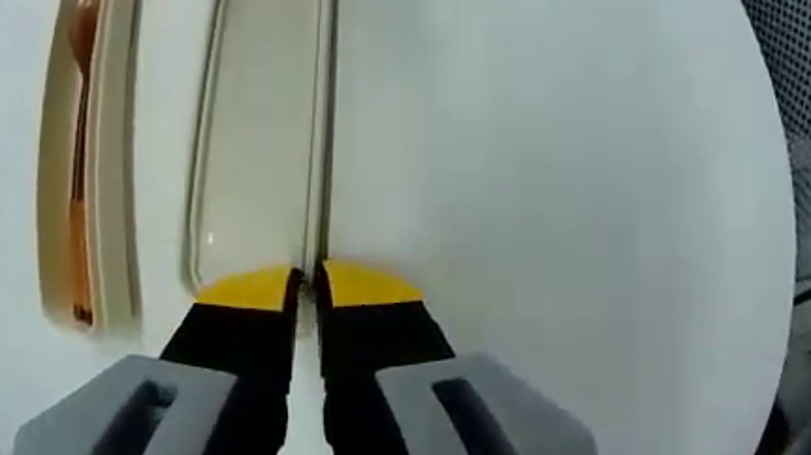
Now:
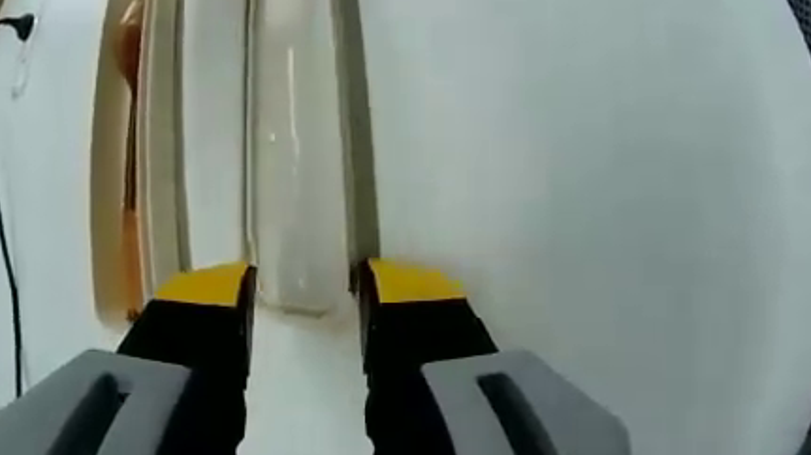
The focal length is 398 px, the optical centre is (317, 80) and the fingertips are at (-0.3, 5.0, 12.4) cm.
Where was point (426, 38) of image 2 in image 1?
[396, 41]
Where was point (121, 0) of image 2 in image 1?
out of view
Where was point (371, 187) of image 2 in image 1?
[328, 186]
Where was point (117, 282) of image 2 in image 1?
[63, 272]
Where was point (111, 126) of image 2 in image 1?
[61, 110]
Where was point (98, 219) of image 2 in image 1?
[45, 204]
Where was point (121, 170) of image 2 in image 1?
[69, 156]
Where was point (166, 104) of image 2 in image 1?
[118, 92]
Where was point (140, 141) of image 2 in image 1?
[90, 127]
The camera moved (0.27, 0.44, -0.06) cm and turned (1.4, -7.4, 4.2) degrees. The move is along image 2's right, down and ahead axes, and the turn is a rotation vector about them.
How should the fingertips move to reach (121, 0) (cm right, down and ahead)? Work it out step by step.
In image 1: out of view, so can't triangulate
Depth ≈ 23.5 cm
Right of the camera ≈ -12.9 cm
Down from the camera ≈ -5.2 cm
Offset = (right, down, depth) - fingertips = (-12.9, -5.2, 23.5) - (-0.3, 5.0, 12.4) = (-12.6, -10.2, 11.1) cm
Would closing now pinch that exact spot? no
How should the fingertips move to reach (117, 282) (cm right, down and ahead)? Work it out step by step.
In image 1: (63, 272)
Lens distortion: too large to triangulate
Depth ≈ 16.6 cm
Right of the camera ≈ -10.3 cm
Down from the camera ≈ 10.4 cm
Offset = (right, down, depth) - fingertips = (-10.3, 10.4, 16.6) - (-0.3, 5.0, 12.4) = (-10.0, 5.4, 4.2) cm
Would closing now pinch that exact spot? no
